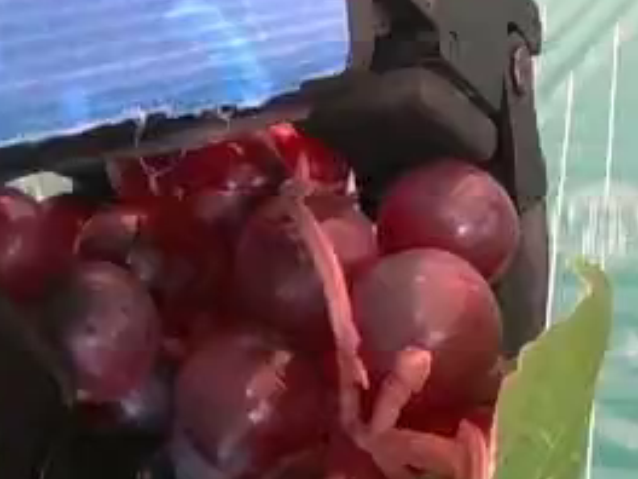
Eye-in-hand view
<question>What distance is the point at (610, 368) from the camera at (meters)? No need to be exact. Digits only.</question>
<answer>0.17</answer>
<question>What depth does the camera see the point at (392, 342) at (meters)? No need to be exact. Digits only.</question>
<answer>0.11</answer>
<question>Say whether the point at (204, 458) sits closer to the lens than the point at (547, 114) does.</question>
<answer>yes</answer>
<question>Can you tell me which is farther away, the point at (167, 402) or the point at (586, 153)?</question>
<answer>point at (586, 153)</answer>
